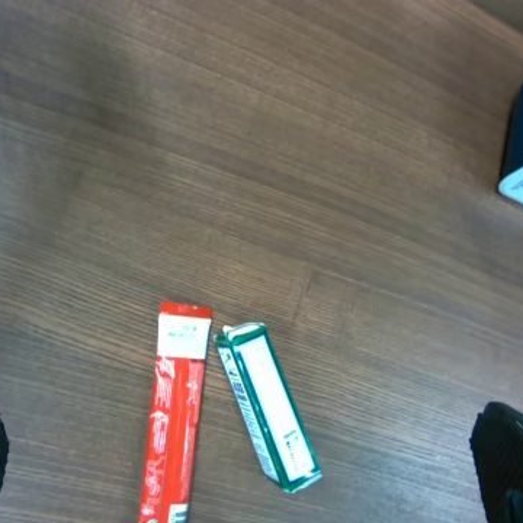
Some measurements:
In the wrist camera image, what side-to-side and up-down translation aligns the tool tip with the green box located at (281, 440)?
=> 23 millimeters to the right and 137 millimeters down should do it.
How far must the arm move sideways so the gripper is aligned with the red packet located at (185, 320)?
=> It comes to 34 millimeters to the left.
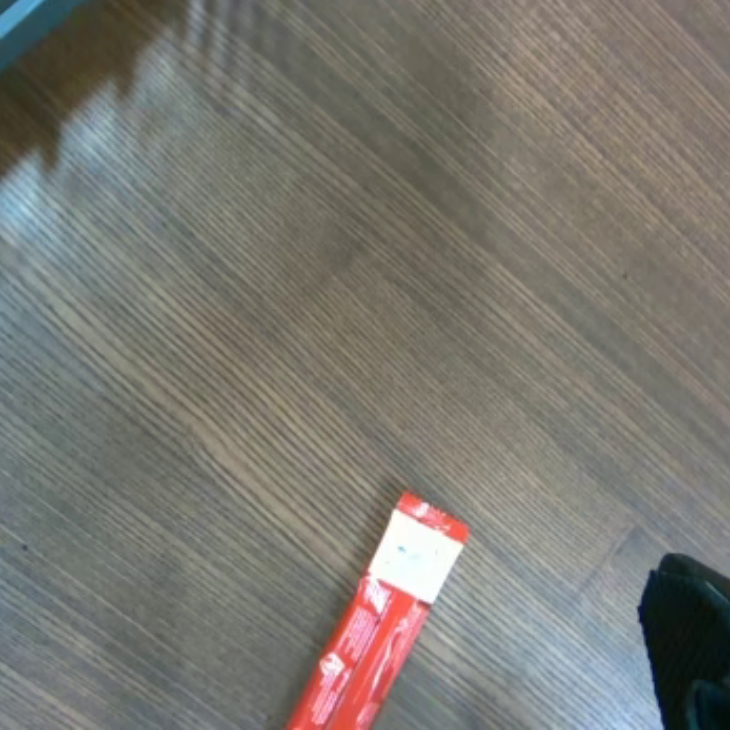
How far must the arm move sideways so the gripper is aligned with the red packet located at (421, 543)?
=> It comes to 43 millimeters to the right.
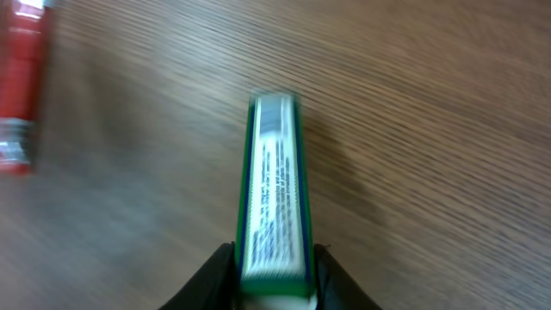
How far must the arm move sideways so the gripper is aligned with the red packet?
=> It comes to 176 millimeters to the left.
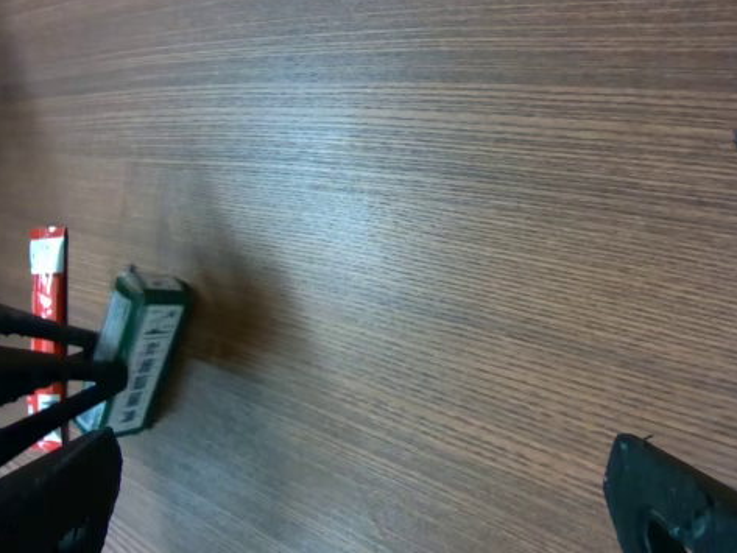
How far must the arm move sideways so the gripper is aligned with the red packet?
=> It comes to 222 millimeters to the left.
